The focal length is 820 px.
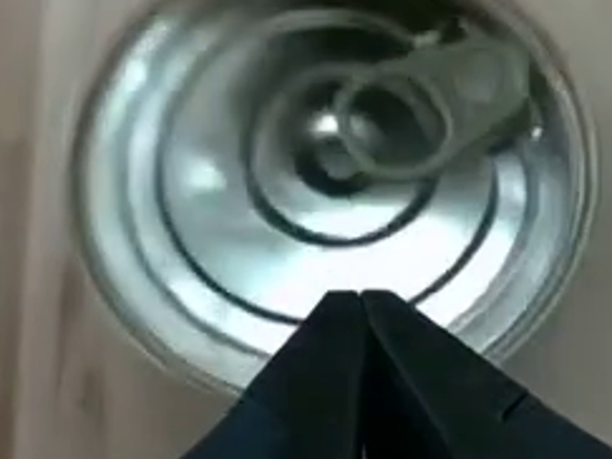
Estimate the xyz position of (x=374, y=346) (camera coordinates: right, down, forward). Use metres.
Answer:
(0.007, 0.012, 0.088)

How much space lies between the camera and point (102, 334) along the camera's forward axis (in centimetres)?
16.8

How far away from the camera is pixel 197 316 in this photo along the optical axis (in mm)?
138

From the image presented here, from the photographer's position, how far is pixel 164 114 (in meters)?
0.145

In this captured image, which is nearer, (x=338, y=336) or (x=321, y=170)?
(x=338, y=336)

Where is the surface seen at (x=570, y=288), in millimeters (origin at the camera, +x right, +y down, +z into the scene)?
(53, 12, 165)

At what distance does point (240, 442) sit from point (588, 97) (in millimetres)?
140

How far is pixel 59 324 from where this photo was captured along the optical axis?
169mm

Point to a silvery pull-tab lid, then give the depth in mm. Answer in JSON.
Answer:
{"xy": [333, 142], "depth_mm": 144}

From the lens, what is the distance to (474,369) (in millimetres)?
82

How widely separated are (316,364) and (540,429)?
0.023m

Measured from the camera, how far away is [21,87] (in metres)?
0.190

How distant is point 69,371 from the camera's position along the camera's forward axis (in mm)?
166

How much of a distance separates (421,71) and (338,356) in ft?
0.227

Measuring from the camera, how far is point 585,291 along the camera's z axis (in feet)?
0.540

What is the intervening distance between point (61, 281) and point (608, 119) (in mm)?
122

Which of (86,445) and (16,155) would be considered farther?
(16,155)
